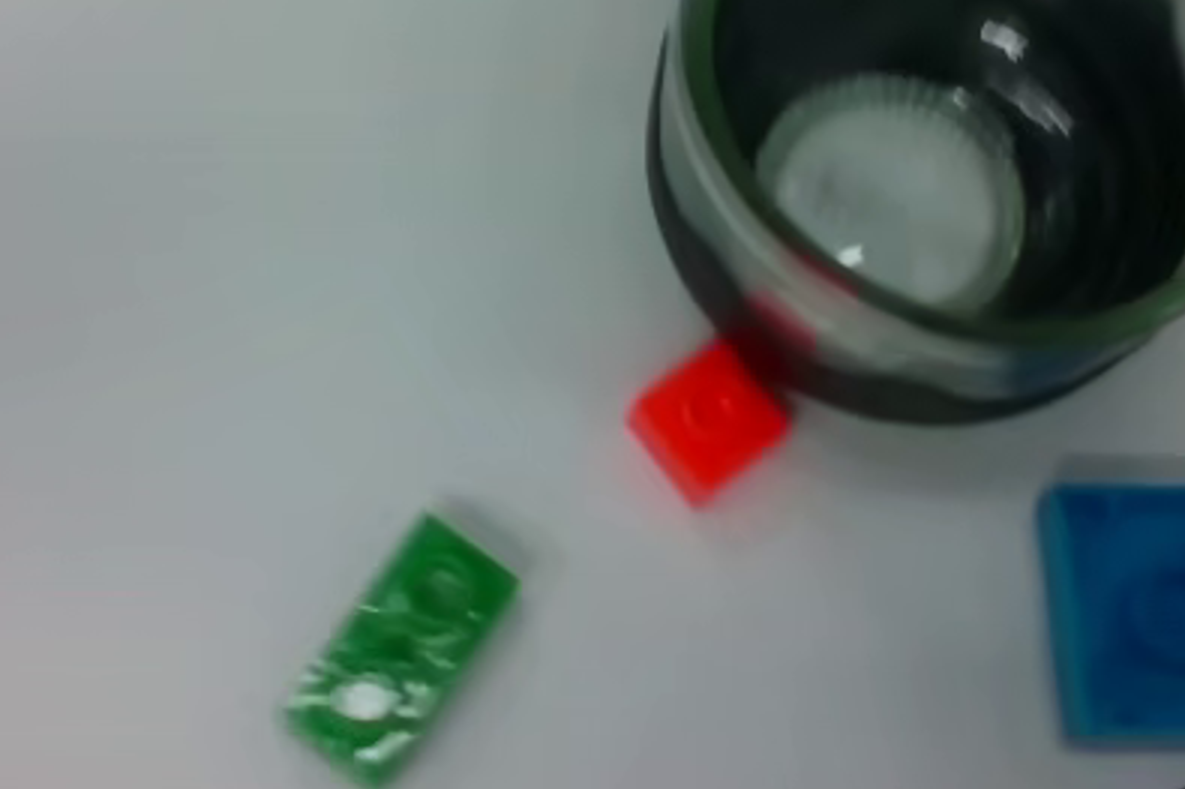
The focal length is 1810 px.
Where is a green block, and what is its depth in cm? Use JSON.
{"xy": [367, 703], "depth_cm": 23.4}
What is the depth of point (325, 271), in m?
0.259
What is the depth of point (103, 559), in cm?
24.3
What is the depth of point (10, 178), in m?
0.261
